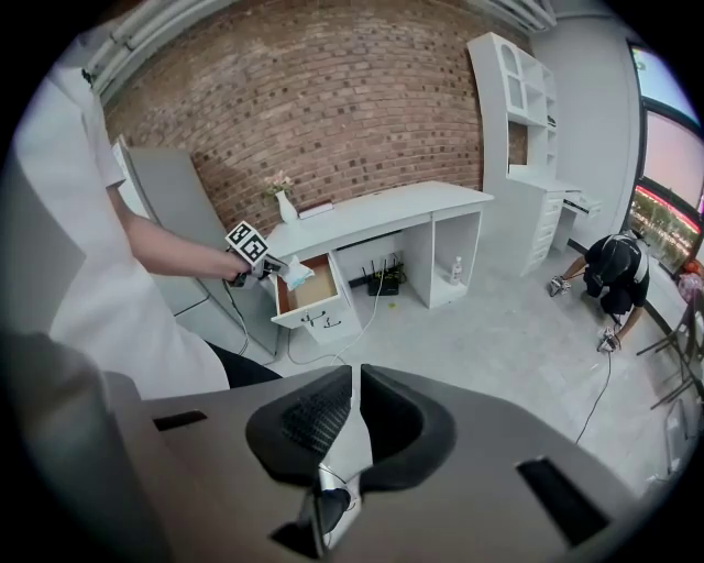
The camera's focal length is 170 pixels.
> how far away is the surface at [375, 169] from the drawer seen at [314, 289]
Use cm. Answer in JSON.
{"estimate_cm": 100}
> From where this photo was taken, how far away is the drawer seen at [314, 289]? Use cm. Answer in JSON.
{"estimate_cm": 90}
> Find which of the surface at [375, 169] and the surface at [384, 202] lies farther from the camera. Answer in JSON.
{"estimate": "surface at [375, 169]"}
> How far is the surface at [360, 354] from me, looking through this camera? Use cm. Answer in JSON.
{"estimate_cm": 111}
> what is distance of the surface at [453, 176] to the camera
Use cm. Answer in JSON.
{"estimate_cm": 126}
